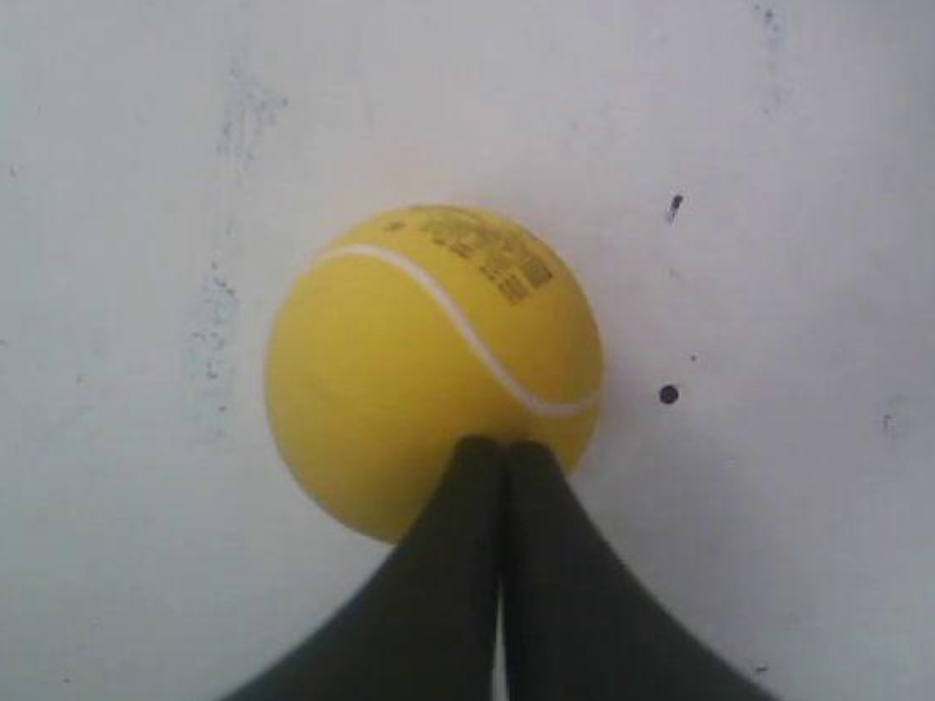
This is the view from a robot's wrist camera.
The side-to-side move that centers the gripper on the yellow tennis ball is 0.9 centimetres left.
The remaining forward travel before the fingers are even with the yellow tennis ball is 0.8 centimetres.
Viewed through the wrist-mounted camera, the yellow tennis ball is displaced vertically from the gripper's boresight by 2.4 centimetres up.
